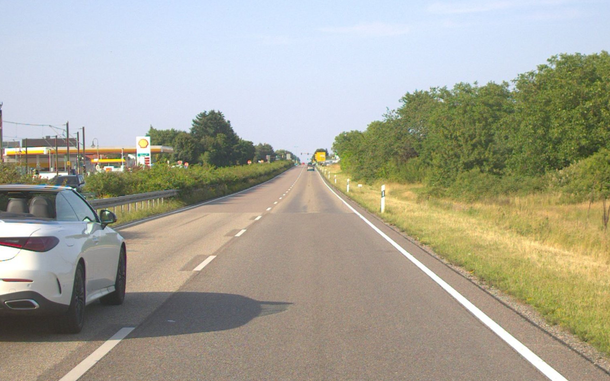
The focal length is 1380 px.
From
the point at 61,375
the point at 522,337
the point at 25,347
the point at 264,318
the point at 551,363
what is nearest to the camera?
the point at 61,375

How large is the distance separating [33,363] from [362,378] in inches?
104

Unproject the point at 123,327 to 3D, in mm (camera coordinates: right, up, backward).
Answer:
(-1739, -1311, -13313)

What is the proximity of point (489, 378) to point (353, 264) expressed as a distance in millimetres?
12169

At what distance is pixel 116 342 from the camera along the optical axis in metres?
12.2

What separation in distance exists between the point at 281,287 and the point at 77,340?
5.79m

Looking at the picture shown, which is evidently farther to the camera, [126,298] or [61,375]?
[126,298]

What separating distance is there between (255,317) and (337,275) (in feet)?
18.4

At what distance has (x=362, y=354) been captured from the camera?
11334mm

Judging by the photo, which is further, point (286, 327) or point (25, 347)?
point (286, 327)

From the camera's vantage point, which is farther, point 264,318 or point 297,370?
point 264,318

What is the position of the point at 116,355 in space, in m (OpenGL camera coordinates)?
(-1.55, -1.35, -11.45)

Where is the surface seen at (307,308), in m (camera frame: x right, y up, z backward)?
(0.03, -1.29, -15.25)

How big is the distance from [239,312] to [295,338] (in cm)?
234

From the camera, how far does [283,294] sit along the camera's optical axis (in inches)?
666

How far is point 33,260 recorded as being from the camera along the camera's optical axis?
11074 millimetres

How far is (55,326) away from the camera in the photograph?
450 inches

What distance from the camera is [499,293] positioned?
17432 millimetres

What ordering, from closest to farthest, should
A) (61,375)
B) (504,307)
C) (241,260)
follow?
(61,375), (504,307), (241,260)

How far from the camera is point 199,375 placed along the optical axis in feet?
34.0

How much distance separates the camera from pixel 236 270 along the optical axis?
2094cm

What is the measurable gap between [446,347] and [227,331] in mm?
2201

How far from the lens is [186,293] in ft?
56.1
